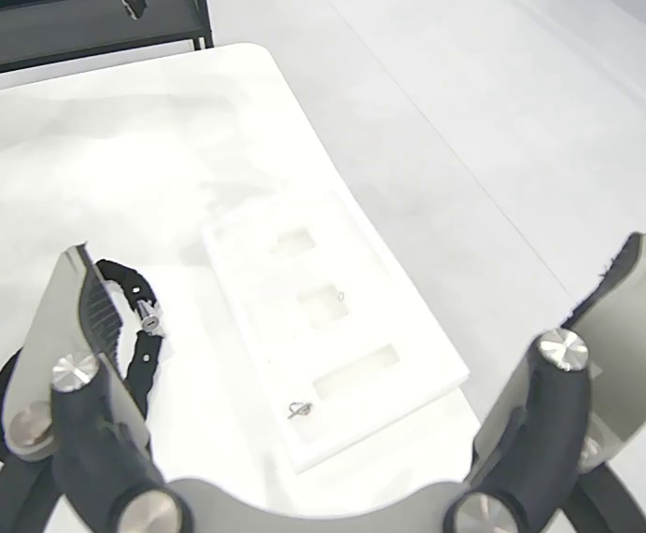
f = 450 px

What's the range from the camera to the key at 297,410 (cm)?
45 cm.
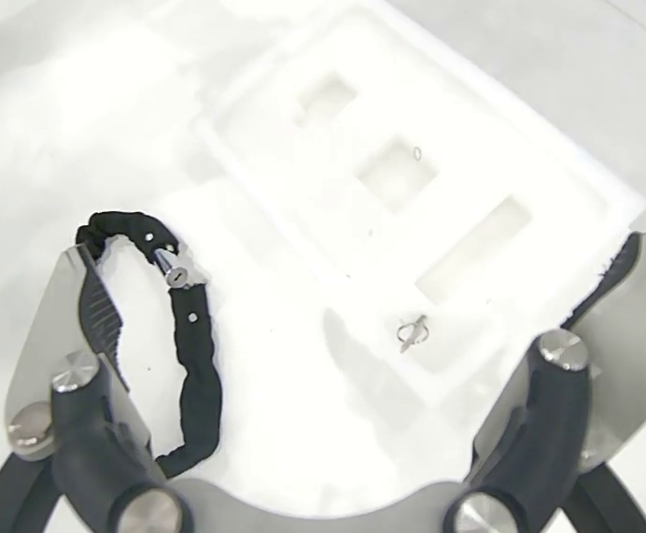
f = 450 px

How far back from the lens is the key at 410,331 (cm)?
I'd estimate 31 cm.
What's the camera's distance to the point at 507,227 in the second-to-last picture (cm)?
It's roughly 138 cm from the lens.
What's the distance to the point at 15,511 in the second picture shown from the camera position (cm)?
Approximately 8 cm.
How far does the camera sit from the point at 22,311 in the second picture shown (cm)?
43 cm.
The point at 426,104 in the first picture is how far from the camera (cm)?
Estimated at 164 cm.
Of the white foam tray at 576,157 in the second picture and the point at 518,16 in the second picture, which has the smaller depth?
Looks like the white foam tray at 576,157 in the second picture.
